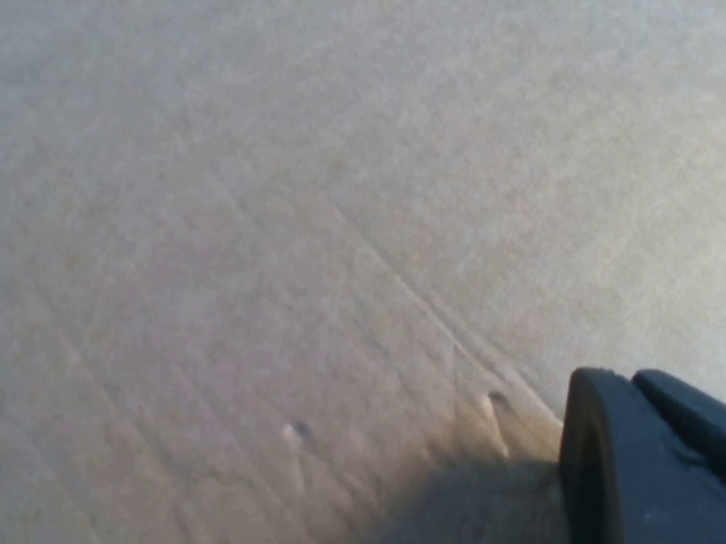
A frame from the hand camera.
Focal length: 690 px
Measure point (x=703, y=349) to point (x=137, y=506), straight line.
A. 23.3 cm
B. 11.0 cm
B
What's the camera's distance to point (x=170, y=425)?
A. 18.4 cm
B. 12.7 cm
B
Camera-to-point (x=251, y=322) range?
A. 1.7 cm
B. 6.7 cm
C. 3.4 cm
D. 13.5 cm
D
Please compute the straight-line distance between point (x=416, y=520) and point (x=202, y=515).
A. 3.7 cm
B. 16.6 cm
C. 35.2 cm
D. 7.9 cm
A
What distance is there between point (x=170, y=425) and point (x=471, y=418)?
A. 12.0 cm
B. 1.2 cm
C. 2.5 cm
D. 5.5 cm
D
Are the camera and point (x=202, y=515) separated by more than 6 cm?
A. Yes
B. No
A
